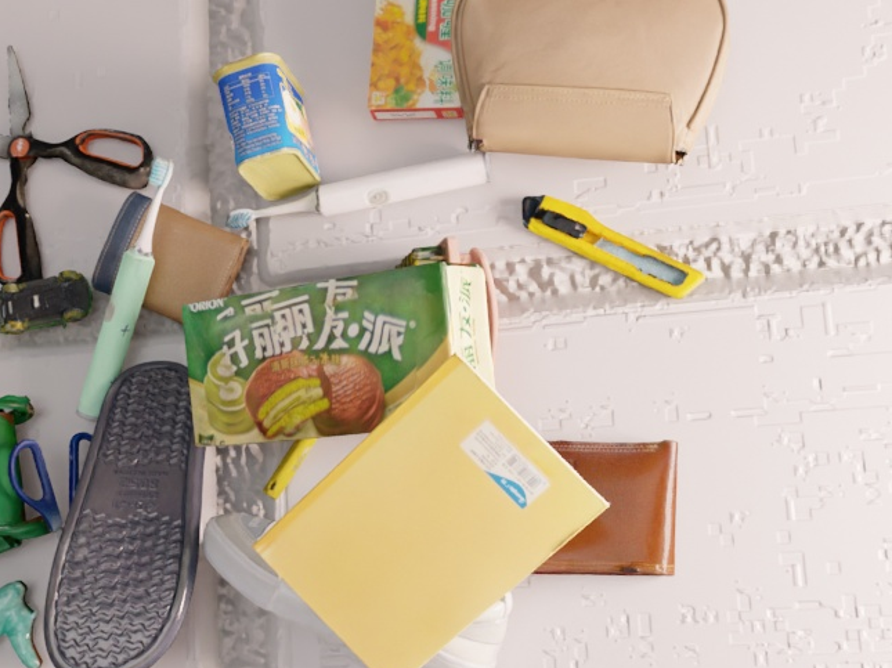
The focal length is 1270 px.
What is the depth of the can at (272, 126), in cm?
101.4
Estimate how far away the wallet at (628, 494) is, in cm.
93.3
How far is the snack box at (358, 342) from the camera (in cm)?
94.0
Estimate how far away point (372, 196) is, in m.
1.012
